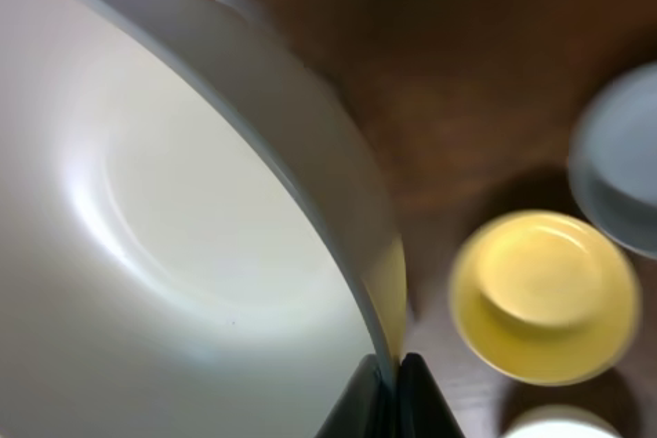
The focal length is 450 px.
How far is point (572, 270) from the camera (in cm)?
33.5
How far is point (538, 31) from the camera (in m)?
0.33
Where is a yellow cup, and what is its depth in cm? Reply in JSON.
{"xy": [544, 282], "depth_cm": 34.3}
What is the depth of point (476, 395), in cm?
37.1
